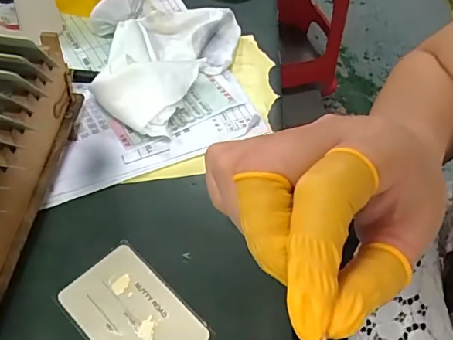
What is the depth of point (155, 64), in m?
0.385
